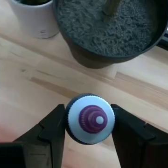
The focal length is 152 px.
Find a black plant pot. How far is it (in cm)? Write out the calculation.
Position in the image: (109, 32)
Edges: (61, 34), (163, 34)
Apparent span = 163 - 61 = 102 px
Physical span ≈ 10.1 cm
Distance from the camera = focal length · physical span / apparent span = 152 · 10.1 / 102 = 15.1 cm
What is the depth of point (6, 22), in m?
0.244
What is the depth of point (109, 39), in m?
0.159
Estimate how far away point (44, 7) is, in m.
0.172
